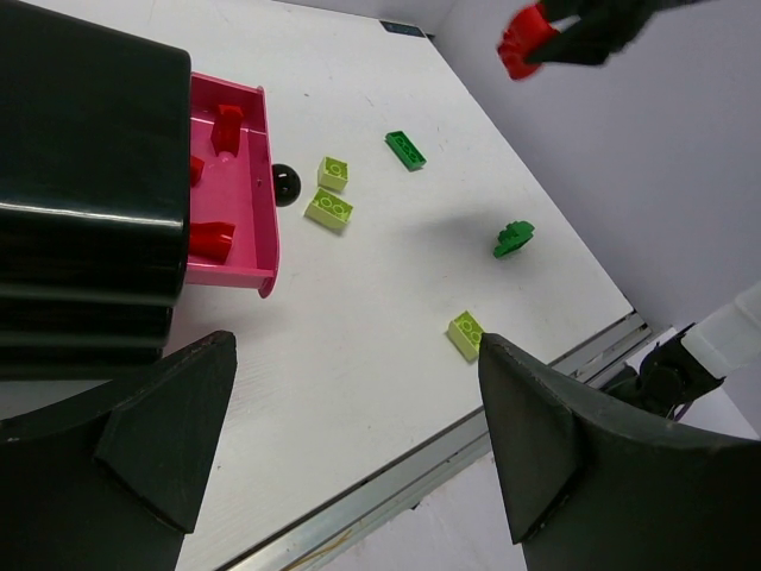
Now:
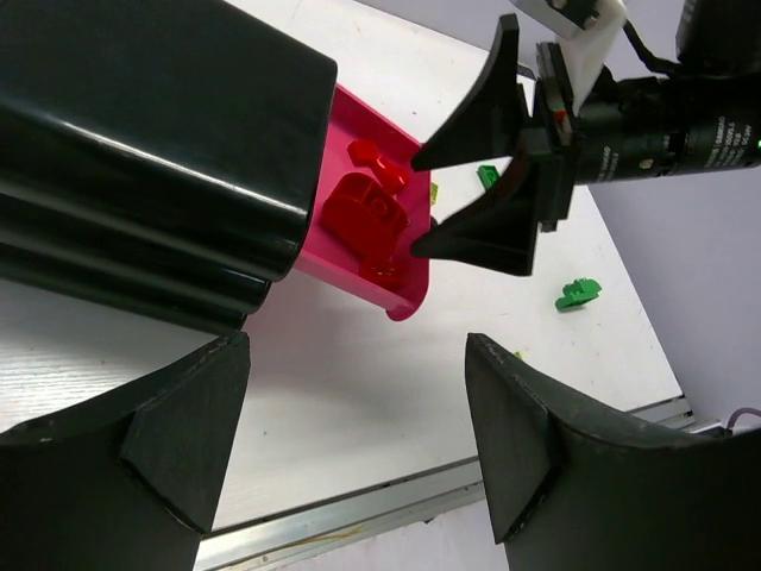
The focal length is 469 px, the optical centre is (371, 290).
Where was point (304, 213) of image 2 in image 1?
[179, 224]
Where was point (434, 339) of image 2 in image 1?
[379, 320]
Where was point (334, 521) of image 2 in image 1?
[317, 536]
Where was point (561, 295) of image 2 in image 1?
[497, 244]
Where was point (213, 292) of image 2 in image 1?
[110, 334]
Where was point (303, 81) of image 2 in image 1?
[151, 79]
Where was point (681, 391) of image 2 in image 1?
[632, 307]
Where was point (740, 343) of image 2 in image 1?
[673, 247]
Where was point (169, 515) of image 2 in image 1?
on the gripper
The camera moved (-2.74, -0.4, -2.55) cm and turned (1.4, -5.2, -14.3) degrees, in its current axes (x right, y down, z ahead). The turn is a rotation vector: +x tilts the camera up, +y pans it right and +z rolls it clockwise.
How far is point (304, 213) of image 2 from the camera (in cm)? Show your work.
Match in image 1: (179, 224)
Lens distortion: small
Without the rotation = (179, 224) rotated by (-1.4, 5.2, 14.3) degrees = (247, 199)
Disparity in x = 247 - 304 = -57 px
Pixels from centre = 247 - 371 = -124 px
Depth = (focal length * move right - pixels from centre * move ahead) / disparity = (469 * (-2.74) - (-124) * (-2.55)) / (-57) = (-1285.06 - 316.2) / (-57) = -1601.26 / (-57) = 28.1 cm
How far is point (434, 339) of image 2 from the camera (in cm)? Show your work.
Match in image 1: (379, 320)
Lens distortion: small
Without the rotation = (379, 320) rotated by (-1.4, 5.2, 14.3) degrees = (412, 338)
Disparity in x = 412 - 434 = -22 px
Pixels from centre = 412 - 371 = 41 px
Depth = (focal length * move right - pixels from centre * move ahead) / disparity = (469 * (-2.74) - 41 * (-2.55)) / (-22) = (-1285.06 - (-104.55)) / (-22) = -1180.51 / (-22) = 53.7 cm
